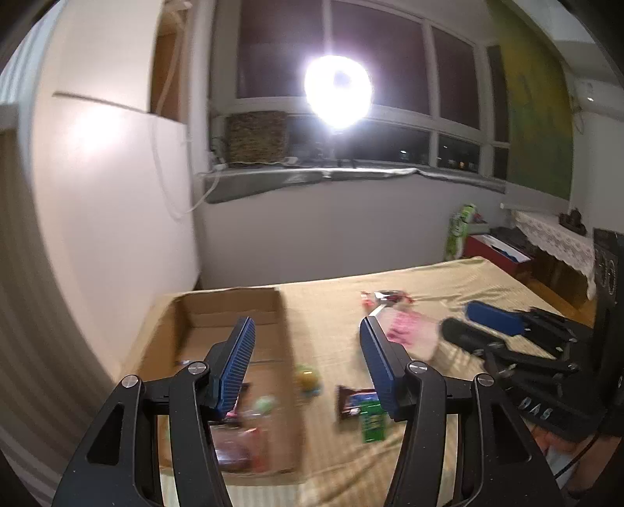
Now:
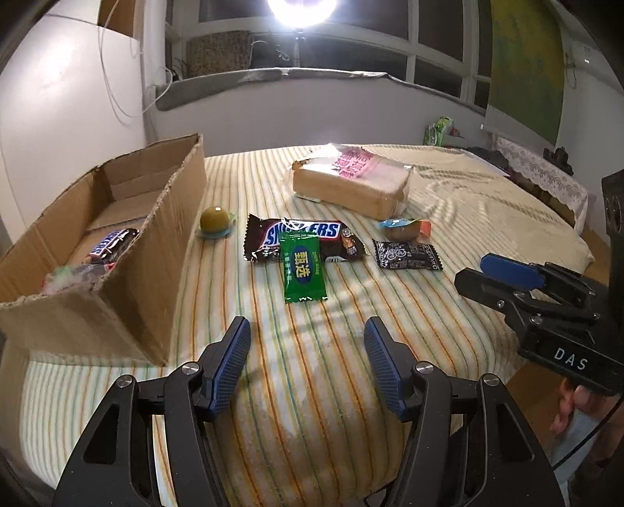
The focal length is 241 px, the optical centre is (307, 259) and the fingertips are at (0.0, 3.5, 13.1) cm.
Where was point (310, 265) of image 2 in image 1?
[380, 422]
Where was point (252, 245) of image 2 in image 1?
[340, 407]
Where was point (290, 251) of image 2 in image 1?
[368, 413]
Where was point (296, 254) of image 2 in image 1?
[372, 416]
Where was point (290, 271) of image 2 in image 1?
[368, 425]
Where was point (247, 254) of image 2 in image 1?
[338, 412]
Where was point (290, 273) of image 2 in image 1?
[368, 426]
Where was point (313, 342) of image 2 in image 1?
[380, 463]
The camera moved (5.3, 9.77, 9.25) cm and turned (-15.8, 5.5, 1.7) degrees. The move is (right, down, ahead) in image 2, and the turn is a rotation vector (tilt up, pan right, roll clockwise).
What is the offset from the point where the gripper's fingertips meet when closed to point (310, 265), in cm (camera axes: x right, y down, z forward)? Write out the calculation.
Match in image 1: (380, 422)
Lens distortion: too large to triangulate
Depth ≈ 14.3 cm
Right of the camera = (x − centre x) × depth / focal length = (310 − 307) × 14.3 / 241 = 0.2 cm
Down from the camera = (y − centre y) × depth / focal length = (265 − 259) × 14.3 / 241 = 0.4 cm
Offset = (right, down, depth) − fingertips = (0.2, 0.4, 14.3) − (0.0, 3.5, 13.1) = (0.2, -3.1, 1.2) cm
Between the fingers? no
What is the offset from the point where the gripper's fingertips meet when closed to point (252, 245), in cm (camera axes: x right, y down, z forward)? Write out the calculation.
Match in image 1: (340, 407)
Lens distortion: too large to triangulate
Depth ≈ 15.6 cm
Right of the camera = (x − centre x) × depth / focal length = (252 − 307) × 15.6 / 241 = -3.6 cm
Down from the camera = (y − centre y) × depth / focal length = (245 − 259) × 15.6 / 241 = -0.9 cm
Offset = (right, down, depth) − fingertips = (-3.6, -0.9, 15.6) − (0.0, 3.5, 13.1) = (-3.6, -4.4, 2.5) cm
Between the fingers? no
